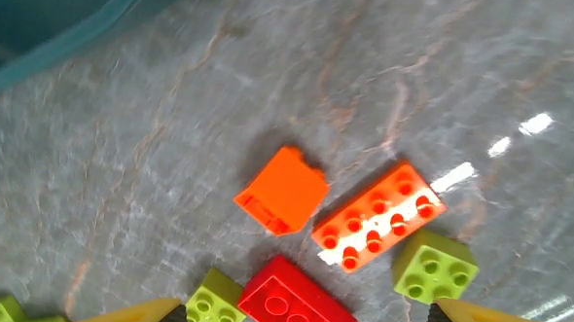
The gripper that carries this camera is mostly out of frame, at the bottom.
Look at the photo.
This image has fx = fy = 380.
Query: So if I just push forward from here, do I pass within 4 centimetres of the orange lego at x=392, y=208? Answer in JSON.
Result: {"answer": false}
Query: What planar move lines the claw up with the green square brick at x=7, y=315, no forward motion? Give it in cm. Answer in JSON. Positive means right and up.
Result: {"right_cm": -20.0, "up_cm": -12.5}
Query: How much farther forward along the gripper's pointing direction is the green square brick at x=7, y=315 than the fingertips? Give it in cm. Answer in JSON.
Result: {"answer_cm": 11.7}
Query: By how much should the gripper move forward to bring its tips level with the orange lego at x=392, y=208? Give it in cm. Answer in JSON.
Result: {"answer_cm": 9.4}
